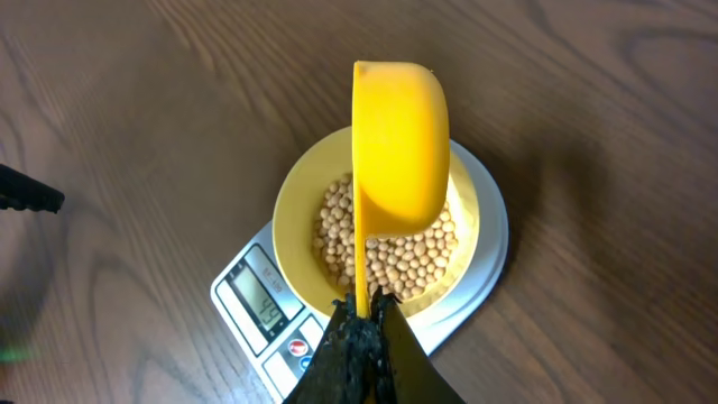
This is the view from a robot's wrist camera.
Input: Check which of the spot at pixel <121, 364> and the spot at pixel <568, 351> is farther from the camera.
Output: spot at pixel <121, 364>
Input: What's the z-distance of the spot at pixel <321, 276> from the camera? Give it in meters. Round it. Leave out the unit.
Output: 0.23
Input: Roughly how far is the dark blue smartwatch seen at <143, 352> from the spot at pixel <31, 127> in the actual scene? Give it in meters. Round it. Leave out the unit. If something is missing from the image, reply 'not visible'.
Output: not visible
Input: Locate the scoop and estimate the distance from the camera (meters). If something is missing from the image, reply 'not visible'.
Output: <401, 146>, 0.10 m
